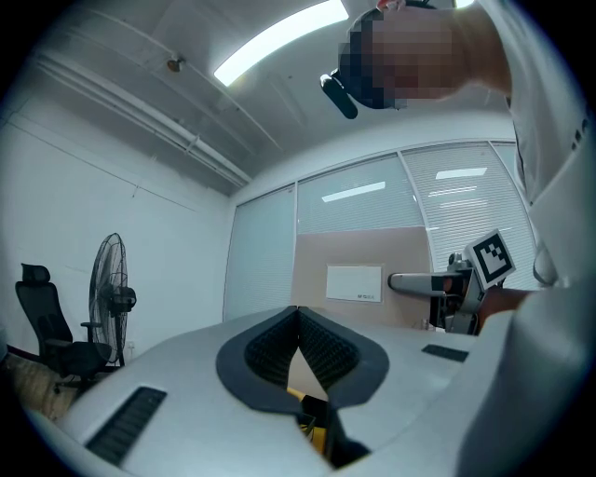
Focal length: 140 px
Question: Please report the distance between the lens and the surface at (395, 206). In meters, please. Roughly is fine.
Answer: 1.0

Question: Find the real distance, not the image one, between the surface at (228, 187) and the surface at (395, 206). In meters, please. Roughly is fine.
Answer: 2.5

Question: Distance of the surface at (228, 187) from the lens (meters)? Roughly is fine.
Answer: 2.3

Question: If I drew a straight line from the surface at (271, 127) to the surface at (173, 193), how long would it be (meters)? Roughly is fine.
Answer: 1.8

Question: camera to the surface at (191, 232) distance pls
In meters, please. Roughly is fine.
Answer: 1.6

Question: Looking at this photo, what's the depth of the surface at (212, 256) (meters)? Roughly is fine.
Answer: 1.8

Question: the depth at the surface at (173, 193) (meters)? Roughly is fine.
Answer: 1.5

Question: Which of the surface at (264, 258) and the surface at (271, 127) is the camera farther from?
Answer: surface at (271, 127)

